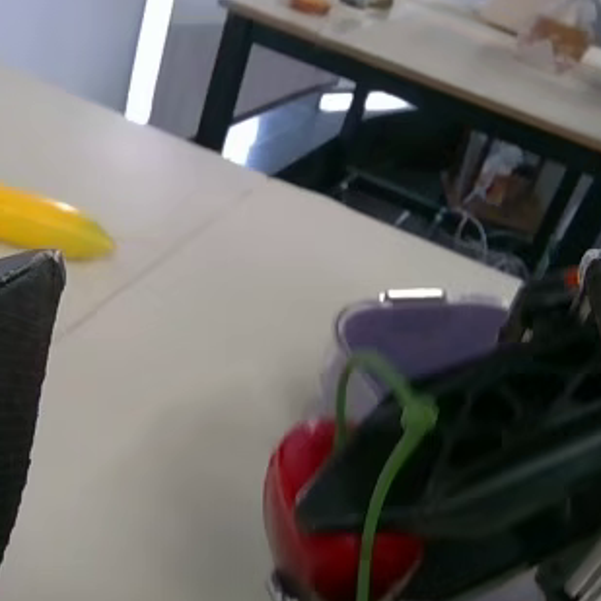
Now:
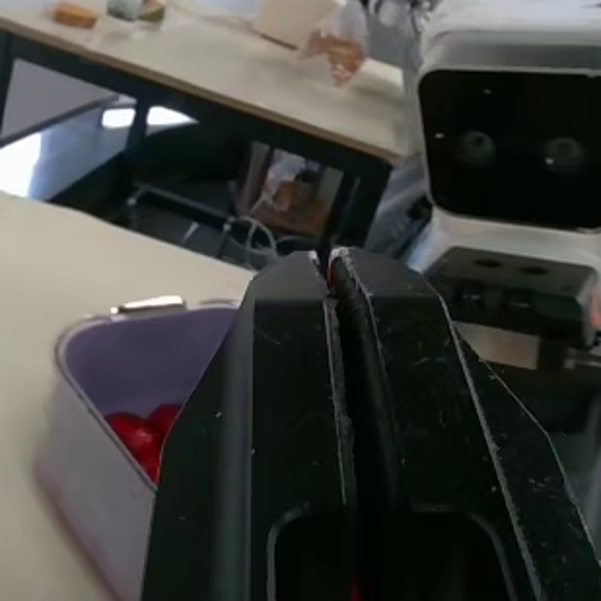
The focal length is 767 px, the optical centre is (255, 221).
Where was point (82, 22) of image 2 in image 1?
[317, 9]
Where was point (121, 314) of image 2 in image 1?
[388, 301]
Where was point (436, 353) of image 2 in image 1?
on the gripper
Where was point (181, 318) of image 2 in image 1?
[442, 310]
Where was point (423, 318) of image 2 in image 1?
on the gripper
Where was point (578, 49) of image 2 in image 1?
out of view
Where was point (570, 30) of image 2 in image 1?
out of view
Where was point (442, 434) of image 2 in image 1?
on the gripper
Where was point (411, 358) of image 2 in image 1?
on the gripper
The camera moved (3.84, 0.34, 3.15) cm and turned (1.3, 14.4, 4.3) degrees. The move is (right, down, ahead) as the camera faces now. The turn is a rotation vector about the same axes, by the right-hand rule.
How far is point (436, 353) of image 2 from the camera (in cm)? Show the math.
In image 1: it moves with the camera, so can't triangulate
Estimated depth ~ 6.9 cm
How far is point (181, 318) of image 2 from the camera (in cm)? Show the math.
In image 1: (442, 310)
Lens distortion: small
With the camera's turn undone = (442, 310) rotated by (-1.3, -14.4, -4.3) degrees = (253, 318)
Disparity in x = 253 - 181 = 72 px
Pixels from centre = 253 - 255 = -2 px
Depth = (focal length * move right - pixels from centre * move ahead) / disparity = (767 * 3.84 - (-2) * 3.15) / 72 = (2945.28 - (-6.3)) / 72 = 2951.58 / 72 = 41.0 cm
